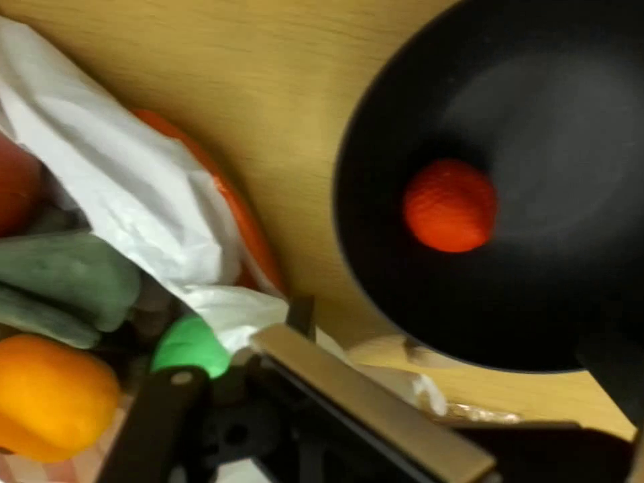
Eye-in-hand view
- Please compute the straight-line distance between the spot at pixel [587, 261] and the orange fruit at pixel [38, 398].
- 27.8 centimetres
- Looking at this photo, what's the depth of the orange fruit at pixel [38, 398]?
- 24.6 centimetres
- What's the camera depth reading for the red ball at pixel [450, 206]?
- 21.4 centimetres
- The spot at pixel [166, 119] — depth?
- 27.2 centimetres
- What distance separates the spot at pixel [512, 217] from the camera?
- 25.0 centimetres
